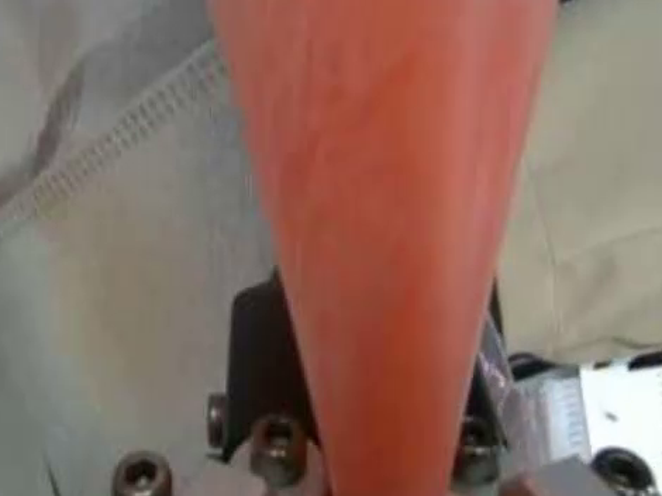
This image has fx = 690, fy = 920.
Prompt: What's the distance to the point at (581,227) from the camera position? In cm, please.
Response: 77.5 centimeters

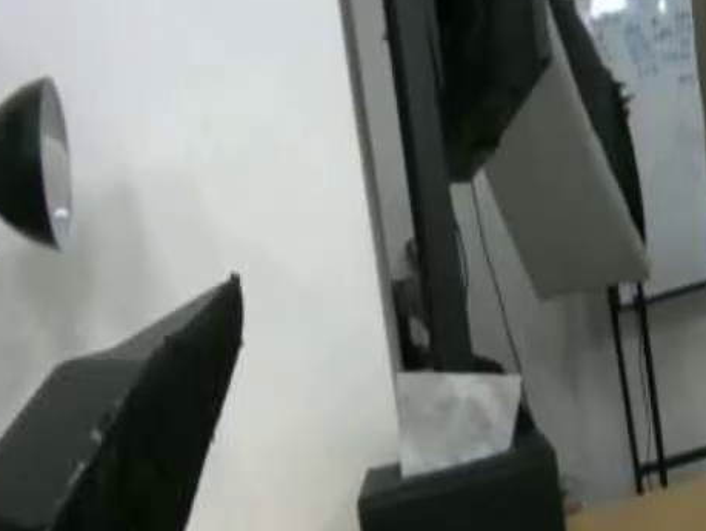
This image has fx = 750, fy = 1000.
Prompt: What's the distance to the point at (428,34) from the camera position? In cm, please.
Response: 107.0 centimeters

